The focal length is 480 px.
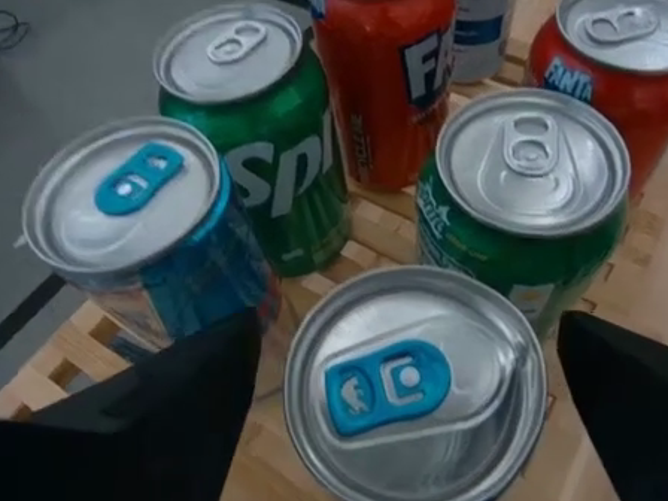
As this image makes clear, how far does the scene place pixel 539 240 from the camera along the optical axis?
12.5 centimetres

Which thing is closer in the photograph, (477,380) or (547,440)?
(477,380)

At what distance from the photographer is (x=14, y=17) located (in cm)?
233.2

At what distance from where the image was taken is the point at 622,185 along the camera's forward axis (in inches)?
4.91

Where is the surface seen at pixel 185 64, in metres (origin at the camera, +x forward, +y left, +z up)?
(0.176, 0.052, 0.066)

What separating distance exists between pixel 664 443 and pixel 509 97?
0.11 meters

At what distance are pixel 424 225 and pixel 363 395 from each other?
6.8cm

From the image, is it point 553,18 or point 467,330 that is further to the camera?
point 553,18

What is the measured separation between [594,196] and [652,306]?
1.125 feet

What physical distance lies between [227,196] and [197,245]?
0.052ft

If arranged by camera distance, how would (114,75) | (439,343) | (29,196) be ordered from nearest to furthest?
(439,343), (29,196), (114,75)

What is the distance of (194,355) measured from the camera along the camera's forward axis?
0.08m

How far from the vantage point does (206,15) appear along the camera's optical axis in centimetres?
18.6

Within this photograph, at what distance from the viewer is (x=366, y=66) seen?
8.16 inches

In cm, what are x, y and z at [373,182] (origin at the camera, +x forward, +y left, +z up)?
(27.7, -2.3, 3.9)

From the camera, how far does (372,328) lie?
0.10 metres

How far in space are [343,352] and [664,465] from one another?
0.06m

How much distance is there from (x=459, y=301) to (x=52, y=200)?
0.11 m

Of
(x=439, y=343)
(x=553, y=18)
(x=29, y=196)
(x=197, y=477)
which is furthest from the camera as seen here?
(x=553, y=18)

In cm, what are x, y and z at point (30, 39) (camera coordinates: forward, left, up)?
(222.6, 132.0, 92.2)

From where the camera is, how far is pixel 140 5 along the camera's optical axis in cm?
227.0

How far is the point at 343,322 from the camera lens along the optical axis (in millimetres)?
105

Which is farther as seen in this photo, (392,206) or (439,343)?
(392,206)
